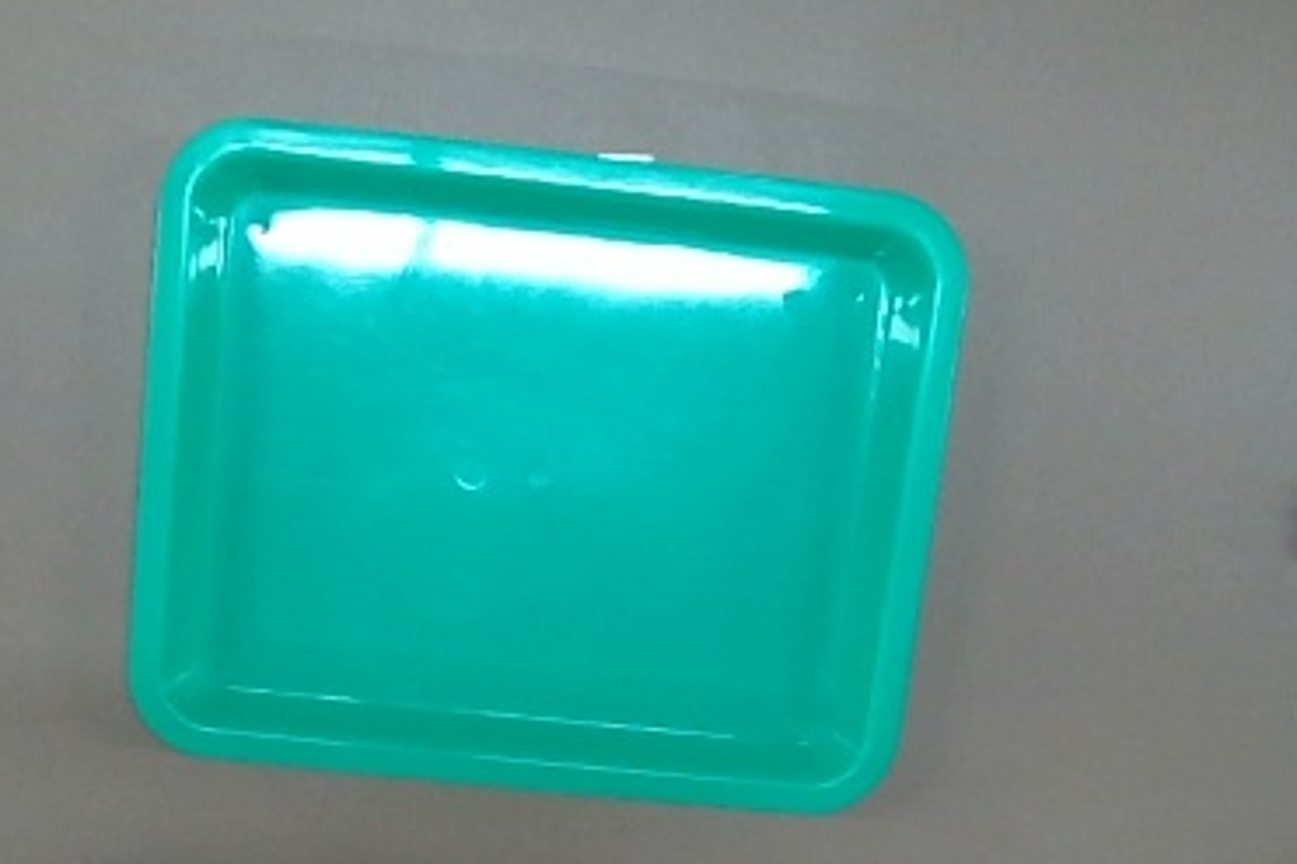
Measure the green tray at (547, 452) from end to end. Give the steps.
Real size ≈ 32.9 cm
Endpoints: (148, 431), (931, 508)
Size in the image = √((931 − 148)² + (508 − 431)²) = 787 px
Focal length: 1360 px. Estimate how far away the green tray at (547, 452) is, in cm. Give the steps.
Distance = focal length × real size / size in the image = 1360 × 32.9 / 787 = 56.9 cm
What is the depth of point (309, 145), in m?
0.543
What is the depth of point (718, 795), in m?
0.598
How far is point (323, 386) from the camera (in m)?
0.585
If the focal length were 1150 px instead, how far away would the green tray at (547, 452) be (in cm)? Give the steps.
Distance = focal length × real size / size in the image = 1150 × 32.9 / 787 = 48.1 cm
